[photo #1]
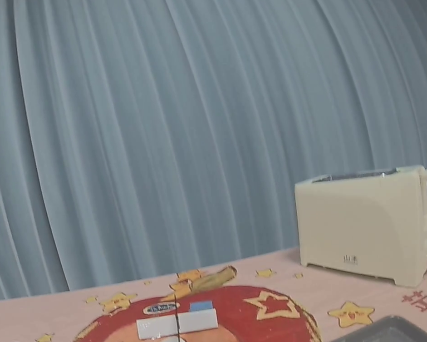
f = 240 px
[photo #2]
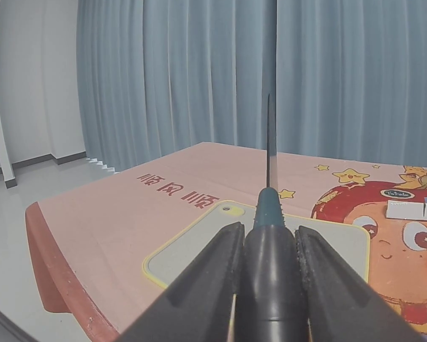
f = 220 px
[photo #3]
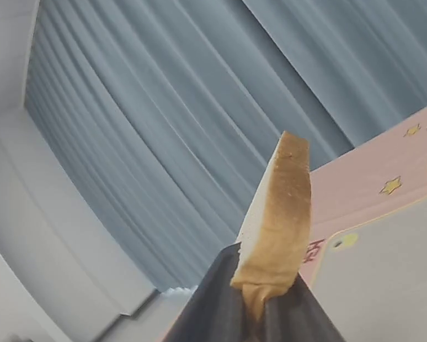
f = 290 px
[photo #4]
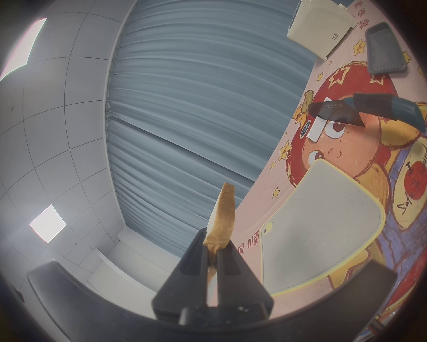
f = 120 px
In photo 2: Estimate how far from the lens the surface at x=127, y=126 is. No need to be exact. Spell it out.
two thousand one hundred thirty millimetres
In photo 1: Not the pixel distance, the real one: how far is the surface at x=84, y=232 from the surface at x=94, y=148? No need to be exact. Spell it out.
three hundred ninety-seven millimetres
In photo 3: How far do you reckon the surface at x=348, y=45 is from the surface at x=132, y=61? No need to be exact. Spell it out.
one thousand two hundred sixty-nine millimetres
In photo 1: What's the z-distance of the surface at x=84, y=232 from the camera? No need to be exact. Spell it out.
nine hundred thirty-seven millimetres
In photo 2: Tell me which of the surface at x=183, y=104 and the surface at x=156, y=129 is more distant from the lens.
the surface at x=156, y=129
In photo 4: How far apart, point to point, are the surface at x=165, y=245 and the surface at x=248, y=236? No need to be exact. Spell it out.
two thousand nine hundred seventy-nine millimetres
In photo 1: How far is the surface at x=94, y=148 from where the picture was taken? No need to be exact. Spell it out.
nine hundred ninety-five millimetres
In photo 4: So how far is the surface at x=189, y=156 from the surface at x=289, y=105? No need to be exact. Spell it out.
one thousand twenty millimetres
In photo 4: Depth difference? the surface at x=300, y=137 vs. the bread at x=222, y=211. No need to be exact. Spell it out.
two hundred twenty-four millimetres
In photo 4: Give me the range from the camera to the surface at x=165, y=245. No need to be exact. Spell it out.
two thousand four hundred seventy-two millimetres
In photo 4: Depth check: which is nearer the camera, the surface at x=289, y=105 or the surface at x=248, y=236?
the surface at x=248, y=236
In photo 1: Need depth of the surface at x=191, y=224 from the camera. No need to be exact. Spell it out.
one thousand two millimetres
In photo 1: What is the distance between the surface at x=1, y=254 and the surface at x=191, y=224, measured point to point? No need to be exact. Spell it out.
one thousand forty millimetres
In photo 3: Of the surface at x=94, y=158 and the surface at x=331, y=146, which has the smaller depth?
the surface at x=331, y=146
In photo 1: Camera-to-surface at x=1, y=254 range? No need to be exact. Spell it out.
eight hundred fifty-three millimetres
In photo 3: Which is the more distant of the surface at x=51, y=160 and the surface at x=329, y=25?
the surface at x=51, y=160
